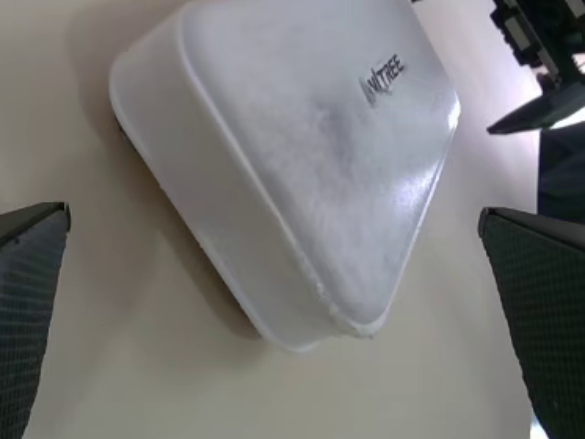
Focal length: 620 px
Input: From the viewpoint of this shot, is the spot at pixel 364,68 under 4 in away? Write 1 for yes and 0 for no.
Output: 0
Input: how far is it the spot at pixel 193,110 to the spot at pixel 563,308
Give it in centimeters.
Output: 7.8
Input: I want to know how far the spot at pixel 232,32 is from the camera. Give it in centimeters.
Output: 13.8
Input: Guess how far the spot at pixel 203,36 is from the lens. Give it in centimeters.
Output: 12.8
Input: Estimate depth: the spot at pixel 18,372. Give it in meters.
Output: 0.078
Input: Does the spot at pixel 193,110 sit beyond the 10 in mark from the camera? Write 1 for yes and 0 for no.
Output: 0
